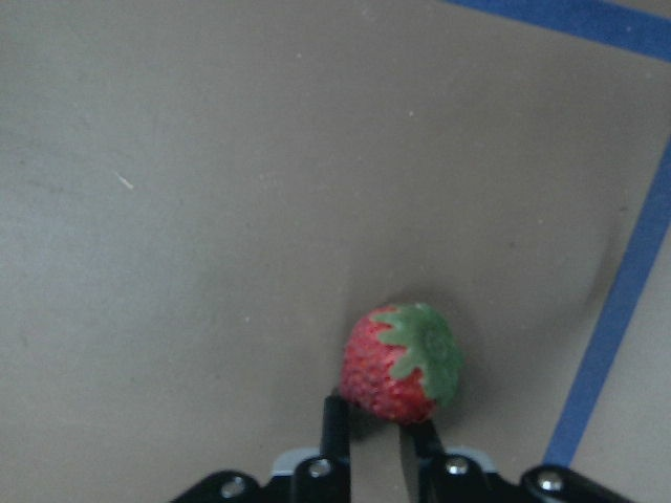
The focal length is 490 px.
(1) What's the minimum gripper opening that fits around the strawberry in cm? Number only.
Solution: 3.2
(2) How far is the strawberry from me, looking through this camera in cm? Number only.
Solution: 13.1
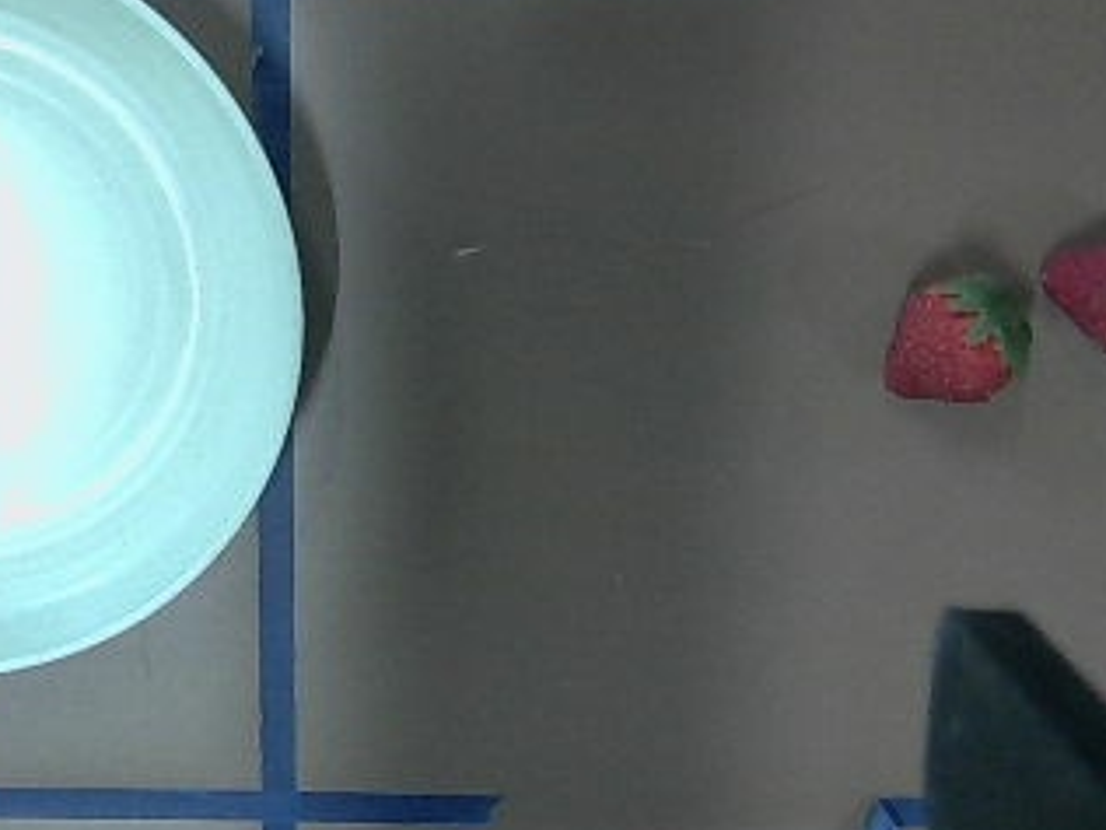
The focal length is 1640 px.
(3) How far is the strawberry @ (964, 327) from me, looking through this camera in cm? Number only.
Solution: 39.2
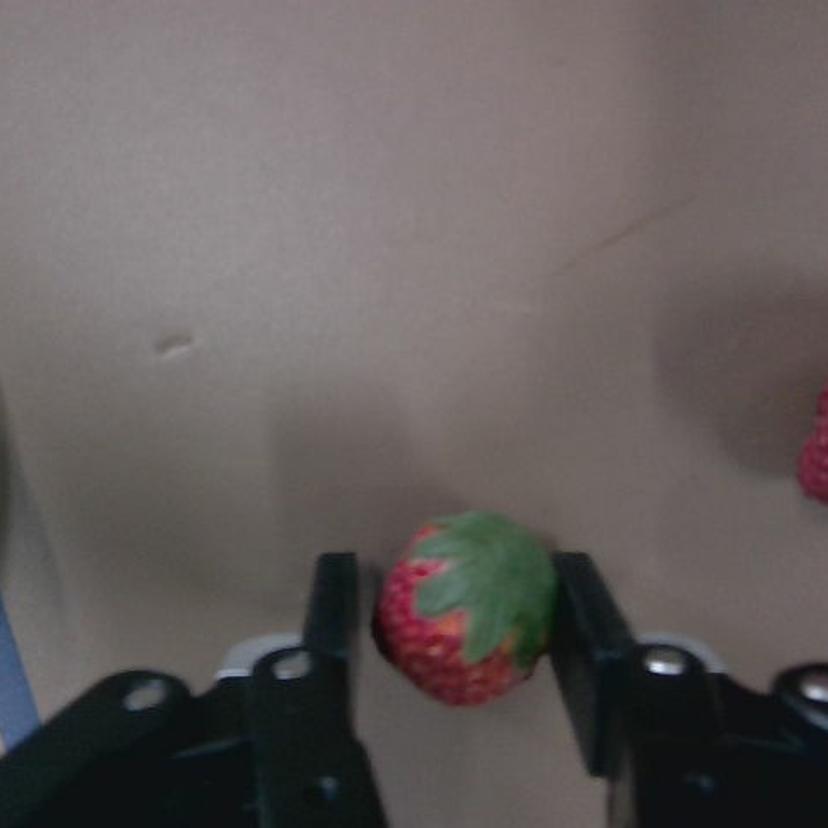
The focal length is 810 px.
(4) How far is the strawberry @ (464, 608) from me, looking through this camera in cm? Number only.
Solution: 13.1
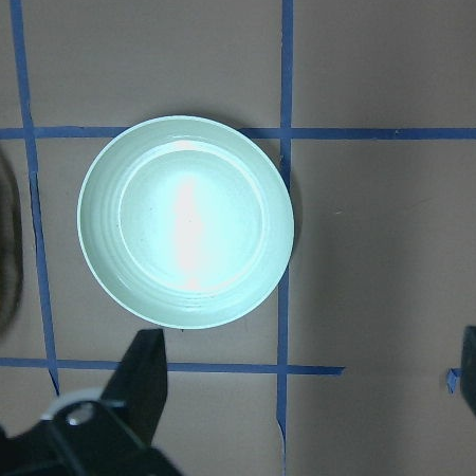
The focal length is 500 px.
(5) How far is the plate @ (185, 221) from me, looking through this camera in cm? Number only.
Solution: 46.4
